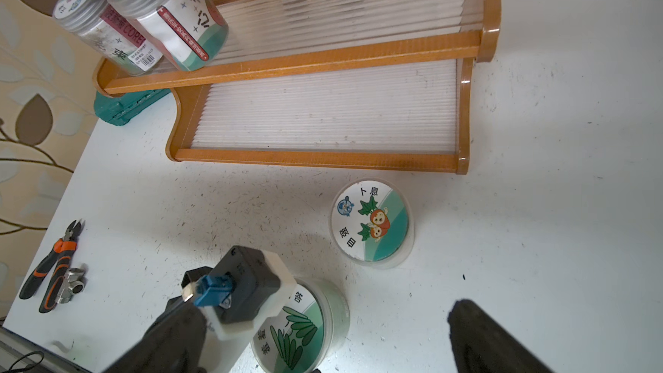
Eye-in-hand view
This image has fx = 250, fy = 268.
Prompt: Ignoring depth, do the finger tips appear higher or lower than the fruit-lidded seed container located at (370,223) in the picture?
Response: lower

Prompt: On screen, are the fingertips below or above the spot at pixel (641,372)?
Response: above

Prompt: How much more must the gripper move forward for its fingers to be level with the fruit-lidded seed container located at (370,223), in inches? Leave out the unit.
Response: 5.5

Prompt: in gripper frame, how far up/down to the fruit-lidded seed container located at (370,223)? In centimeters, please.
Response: down 6.3

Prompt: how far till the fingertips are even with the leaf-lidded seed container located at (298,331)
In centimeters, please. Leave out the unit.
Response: 9.0

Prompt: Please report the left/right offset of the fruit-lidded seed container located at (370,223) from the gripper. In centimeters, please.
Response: right 4.6

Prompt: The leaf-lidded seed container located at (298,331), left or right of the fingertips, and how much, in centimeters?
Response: left 2.3

